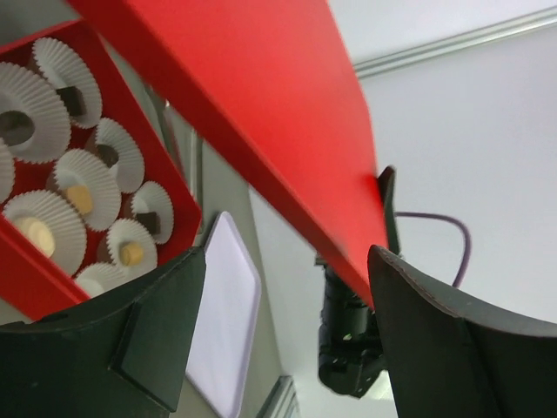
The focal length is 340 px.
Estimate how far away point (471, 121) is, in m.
0.795
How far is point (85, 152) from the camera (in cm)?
31.5
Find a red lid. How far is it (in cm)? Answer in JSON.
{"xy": [258, 73], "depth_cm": 13.2}
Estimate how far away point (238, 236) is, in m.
0.696
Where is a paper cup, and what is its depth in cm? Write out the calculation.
Pixel: (45, 206)
Endpoints: (19, 195), (84, 254)
Apparent span = sqrt((84 - 19)**2 + (254 - 195)**2) = 88 px
Actual span ~ 6.8 cm
Distance = focal length * actual span / apparent span = 340 * 6.8 / 88 = 26.3 cm
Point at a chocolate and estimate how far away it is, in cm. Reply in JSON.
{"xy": [70, 95], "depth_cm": 31.8}
